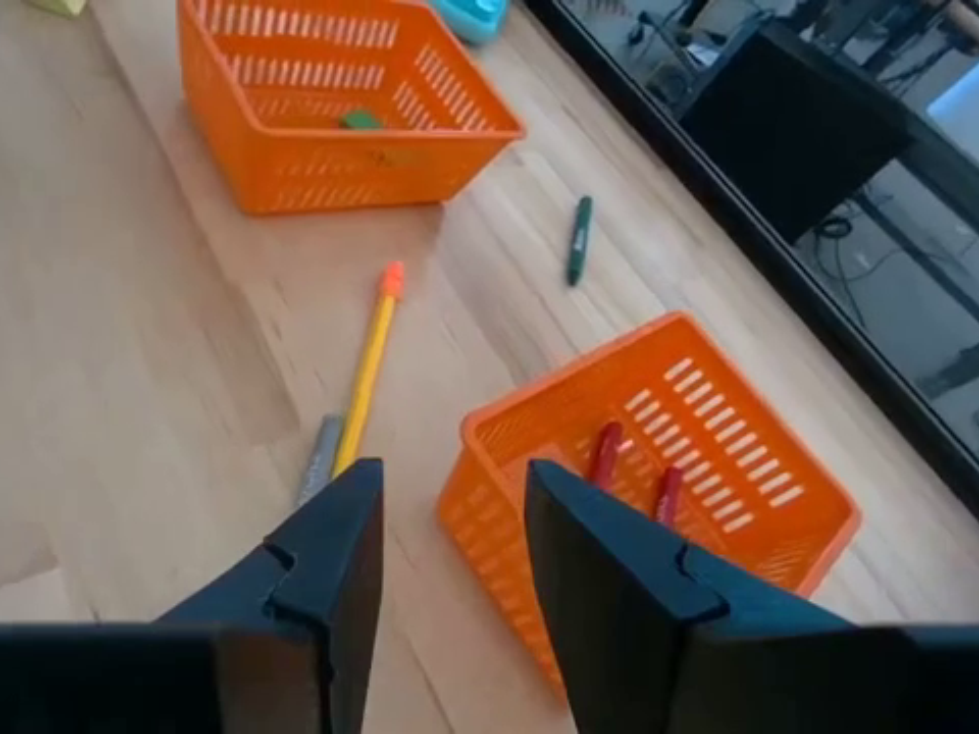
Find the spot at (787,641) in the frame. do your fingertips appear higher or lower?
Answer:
Higher
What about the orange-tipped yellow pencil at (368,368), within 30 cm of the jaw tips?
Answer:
Yes
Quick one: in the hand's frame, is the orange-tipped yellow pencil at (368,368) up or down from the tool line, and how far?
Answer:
4.0 cm down
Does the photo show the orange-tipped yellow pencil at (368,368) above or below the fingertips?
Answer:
Above
